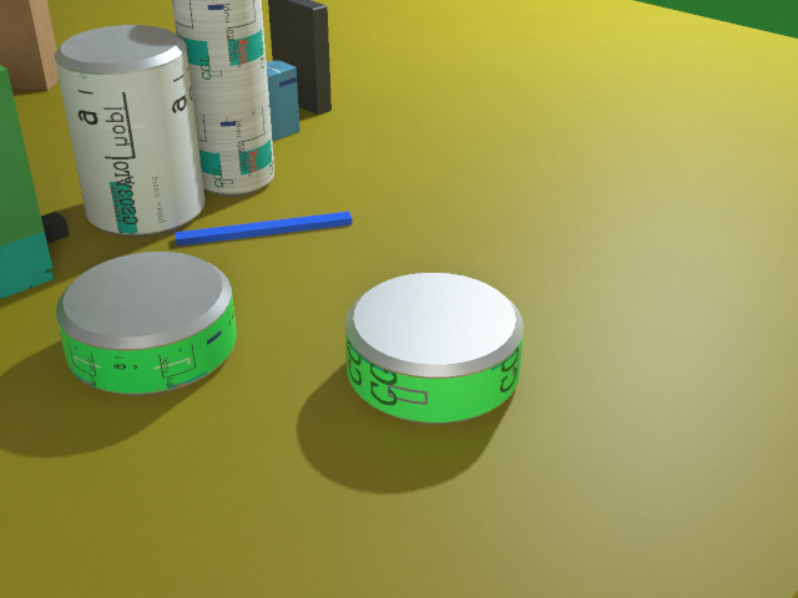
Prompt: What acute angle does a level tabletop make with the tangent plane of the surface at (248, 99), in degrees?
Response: 90

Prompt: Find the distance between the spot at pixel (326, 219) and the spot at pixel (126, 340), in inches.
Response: 7.4

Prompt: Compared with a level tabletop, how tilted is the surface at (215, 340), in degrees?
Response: 90

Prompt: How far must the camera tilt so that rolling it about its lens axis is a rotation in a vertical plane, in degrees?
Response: 34

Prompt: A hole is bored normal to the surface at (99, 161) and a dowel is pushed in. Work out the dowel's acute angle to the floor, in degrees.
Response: 0

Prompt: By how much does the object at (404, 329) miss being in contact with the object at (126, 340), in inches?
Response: 2.3

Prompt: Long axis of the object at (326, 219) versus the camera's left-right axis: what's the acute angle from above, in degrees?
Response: 14

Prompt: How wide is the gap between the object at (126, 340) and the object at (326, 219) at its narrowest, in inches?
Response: 2.4

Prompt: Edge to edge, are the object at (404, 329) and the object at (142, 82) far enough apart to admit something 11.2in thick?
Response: No

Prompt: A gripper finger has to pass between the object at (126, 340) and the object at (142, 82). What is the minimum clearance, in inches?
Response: 2.8

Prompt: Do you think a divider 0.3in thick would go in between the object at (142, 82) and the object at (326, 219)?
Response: No

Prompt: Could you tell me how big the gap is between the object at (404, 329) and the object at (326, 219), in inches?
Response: 4.5

